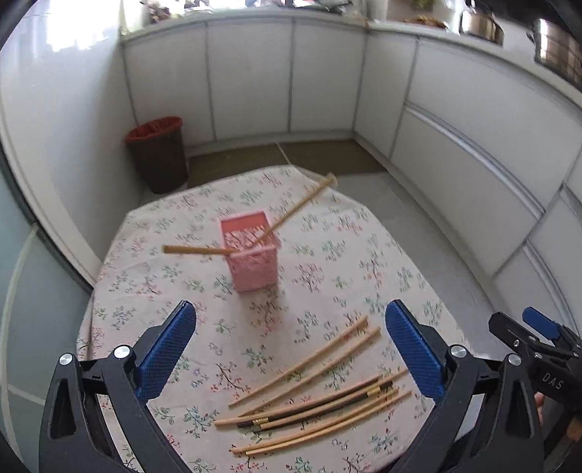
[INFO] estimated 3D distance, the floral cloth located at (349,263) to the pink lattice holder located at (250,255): 0.190m
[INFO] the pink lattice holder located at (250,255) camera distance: 0.300m
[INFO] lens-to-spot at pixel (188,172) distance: 1.060m
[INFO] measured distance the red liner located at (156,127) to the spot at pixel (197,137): 0.243m
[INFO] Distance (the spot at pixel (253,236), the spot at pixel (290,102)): 0.997m
